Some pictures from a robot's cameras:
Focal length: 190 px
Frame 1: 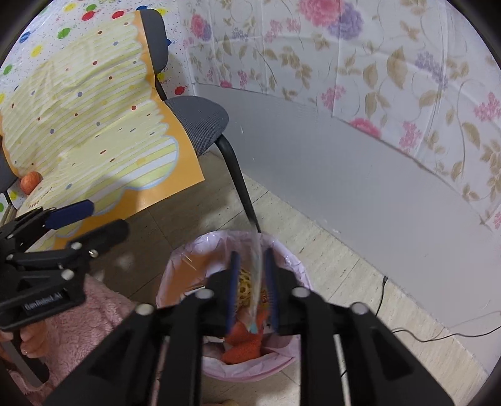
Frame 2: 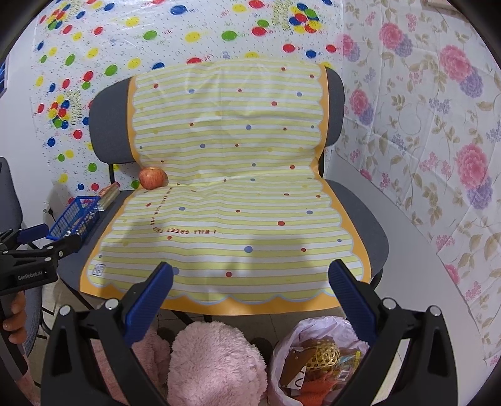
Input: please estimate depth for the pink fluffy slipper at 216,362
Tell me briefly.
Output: The depth is 7.5 in.
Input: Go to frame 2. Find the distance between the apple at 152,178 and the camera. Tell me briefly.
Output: 19.7 in.
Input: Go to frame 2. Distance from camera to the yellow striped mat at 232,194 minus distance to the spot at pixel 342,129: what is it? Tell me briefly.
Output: That's about -9.7 in.
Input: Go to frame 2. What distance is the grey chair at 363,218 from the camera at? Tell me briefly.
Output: Looks like 15.2 in.
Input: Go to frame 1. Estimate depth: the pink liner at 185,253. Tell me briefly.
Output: Estimated at 13.5 in.
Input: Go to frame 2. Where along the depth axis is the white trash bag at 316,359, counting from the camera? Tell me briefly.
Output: It's roughly 13.9 in from the lens.
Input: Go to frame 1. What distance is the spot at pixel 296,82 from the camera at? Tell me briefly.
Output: 15.2 in, roughly.
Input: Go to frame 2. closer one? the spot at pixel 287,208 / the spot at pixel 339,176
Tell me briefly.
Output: Closer: the spot at pixel 287,208
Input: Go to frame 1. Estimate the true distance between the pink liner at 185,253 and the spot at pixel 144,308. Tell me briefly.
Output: I'd say 11.6 in.
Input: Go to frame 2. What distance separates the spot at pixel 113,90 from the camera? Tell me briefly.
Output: Roughly 15.7 in.
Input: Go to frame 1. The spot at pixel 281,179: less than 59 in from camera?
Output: Yes.
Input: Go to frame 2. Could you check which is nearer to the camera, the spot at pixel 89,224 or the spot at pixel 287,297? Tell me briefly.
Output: The spot at pixel 287,297 is in front.
